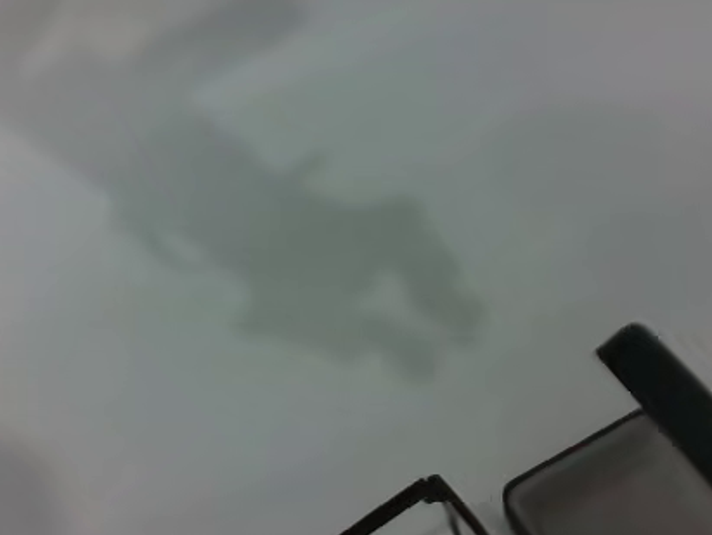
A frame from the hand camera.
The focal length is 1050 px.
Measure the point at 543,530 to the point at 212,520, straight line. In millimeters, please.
Approximately 113 millimeters

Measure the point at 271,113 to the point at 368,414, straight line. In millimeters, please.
Approximately 167 millimeters

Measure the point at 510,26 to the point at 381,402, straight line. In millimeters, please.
Approximately 209 millimeters

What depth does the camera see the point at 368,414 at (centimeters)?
Approximately 38.0 centimeters

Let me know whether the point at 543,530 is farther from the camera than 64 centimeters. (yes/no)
No

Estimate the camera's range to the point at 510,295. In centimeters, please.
Approximately 40.5 centimeters

